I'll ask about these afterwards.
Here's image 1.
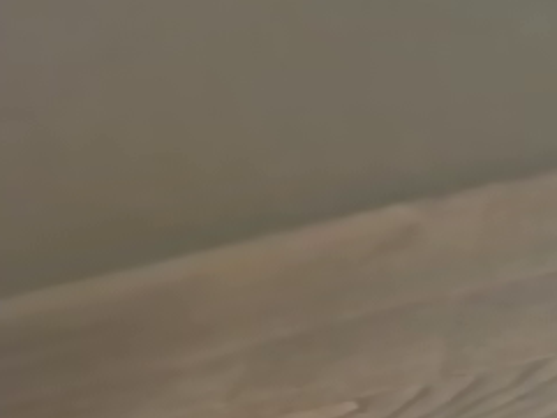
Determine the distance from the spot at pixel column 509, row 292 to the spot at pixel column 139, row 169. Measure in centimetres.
34.3 cm
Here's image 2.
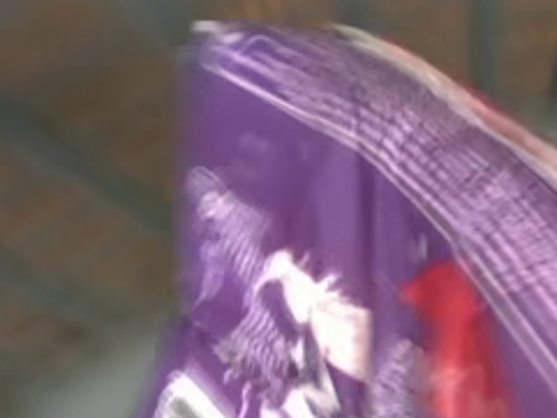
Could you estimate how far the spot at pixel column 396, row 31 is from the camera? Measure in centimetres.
20.9 cm
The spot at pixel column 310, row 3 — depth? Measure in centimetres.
18.2 cm
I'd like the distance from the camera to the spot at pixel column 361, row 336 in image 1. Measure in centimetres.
46.4 cm
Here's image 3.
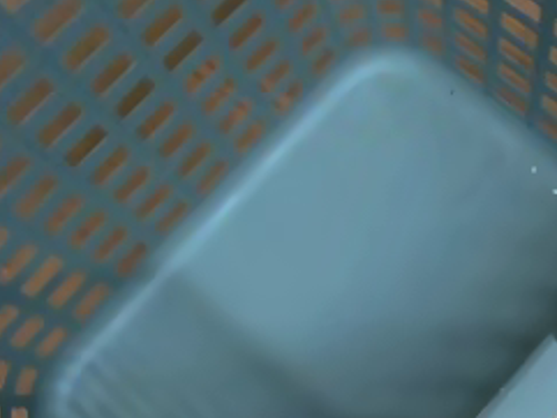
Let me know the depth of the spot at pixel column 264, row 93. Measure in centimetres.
50.7 cm
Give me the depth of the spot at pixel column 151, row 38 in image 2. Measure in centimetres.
16.8 cm
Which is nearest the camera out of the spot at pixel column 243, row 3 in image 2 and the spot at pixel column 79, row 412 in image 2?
the spot at pixel column 243, row 3 in image 2
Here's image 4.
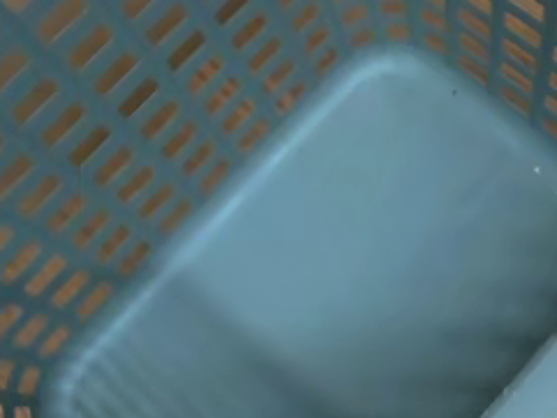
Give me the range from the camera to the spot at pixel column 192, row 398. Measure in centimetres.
48.5 cm
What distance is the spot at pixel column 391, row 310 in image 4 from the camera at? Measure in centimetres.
46.7 cm
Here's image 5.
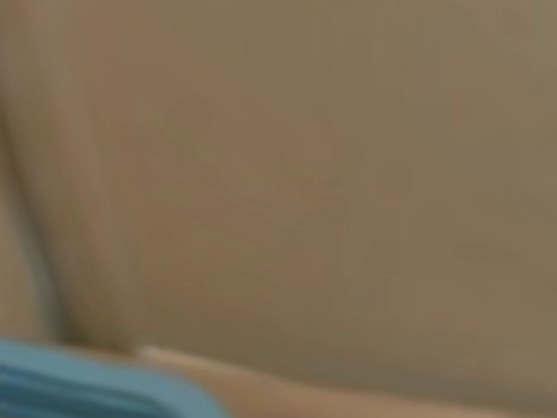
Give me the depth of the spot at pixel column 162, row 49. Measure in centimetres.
62.7 cm
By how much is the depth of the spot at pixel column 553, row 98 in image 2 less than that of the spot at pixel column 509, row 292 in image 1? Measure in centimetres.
16.0 cm
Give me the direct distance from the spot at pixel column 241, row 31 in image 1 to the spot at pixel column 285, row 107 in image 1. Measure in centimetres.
6.4 cm
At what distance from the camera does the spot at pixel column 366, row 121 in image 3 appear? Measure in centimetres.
52.7 cm
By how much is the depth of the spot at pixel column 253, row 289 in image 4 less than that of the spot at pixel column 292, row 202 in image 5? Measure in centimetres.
15.9 cm
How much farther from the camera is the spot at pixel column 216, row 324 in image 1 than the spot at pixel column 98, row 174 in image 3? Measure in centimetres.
8.4 cm
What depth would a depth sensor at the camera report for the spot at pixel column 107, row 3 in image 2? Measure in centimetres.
15.5 cm
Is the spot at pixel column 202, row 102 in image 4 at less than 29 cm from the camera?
no
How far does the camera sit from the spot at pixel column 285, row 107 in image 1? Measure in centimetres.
61.9 cm
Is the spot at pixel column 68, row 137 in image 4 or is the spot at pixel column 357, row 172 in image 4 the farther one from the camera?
the spot at pixel column 357, row 172 in image 4
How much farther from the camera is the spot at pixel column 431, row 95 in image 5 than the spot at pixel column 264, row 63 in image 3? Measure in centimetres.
7.5 cm
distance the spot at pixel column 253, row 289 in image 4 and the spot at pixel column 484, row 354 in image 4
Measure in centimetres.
15.5 cm
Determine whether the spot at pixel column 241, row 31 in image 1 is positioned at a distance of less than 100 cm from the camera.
yes
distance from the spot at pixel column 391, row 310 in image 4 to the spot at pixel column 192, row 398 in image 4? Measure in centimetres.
13.6 cm
